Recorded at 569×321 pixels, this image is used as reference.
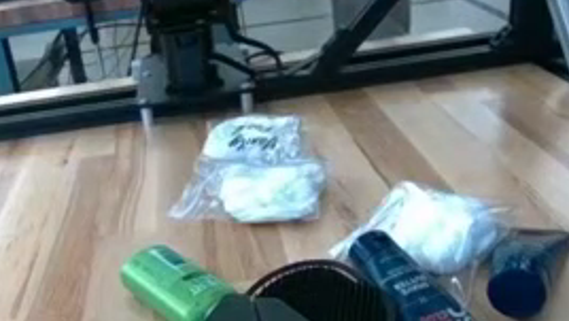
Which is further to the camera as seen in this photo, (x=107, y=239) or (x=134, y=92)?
(x=134, y=92)

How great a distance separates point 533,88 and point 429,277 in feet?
1.26

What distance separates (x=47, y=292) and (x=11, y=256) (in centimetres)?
6.7

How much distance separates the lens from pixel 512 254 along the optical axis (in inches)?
15.56

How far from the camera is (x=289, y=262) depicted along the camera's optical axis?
45.1 centimetres

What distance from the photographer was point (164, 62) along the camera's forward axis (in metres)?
0.78

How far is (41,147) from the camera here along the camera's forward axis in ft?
2.27

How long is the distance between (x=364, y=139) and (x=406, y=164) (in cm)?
7.0

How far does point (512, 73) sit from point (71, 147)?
46.2 cm

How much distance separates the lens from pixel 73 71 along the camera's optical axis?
251.6cm

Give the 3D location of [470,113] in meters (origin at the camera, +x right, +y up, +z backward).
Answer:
(0.166, 0.041, -0.664)

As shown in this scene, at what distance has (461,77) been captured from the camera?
0.76 metres

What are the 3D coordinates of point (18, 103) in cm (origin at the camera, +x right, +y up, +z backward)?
(-32.2, 7.0, -80.4)

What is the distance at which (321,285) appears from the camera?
401 mm

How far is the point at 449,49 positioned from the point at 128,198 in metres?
0.43

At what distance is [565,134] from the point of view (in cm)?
60.3

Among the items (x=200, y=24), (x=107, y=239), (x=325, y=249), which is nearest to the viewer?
(x=325, y=249)

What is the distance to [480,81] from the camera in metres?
0.74

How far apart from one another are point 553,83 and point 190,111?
36.0cm

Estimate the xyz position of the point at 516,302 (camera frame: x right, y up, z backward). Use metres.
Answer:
(0.120, -0.075, -0.374)

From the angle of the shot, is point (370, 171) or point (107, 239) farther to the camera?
point (370, 171)

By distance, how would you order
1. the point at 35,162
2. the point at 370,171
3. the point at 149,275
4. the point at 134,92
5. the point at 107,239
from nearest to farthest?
the point at 149,275 → the point at 107,239 → the point at 370,171 → the point at 35,162 → the point at 134,92
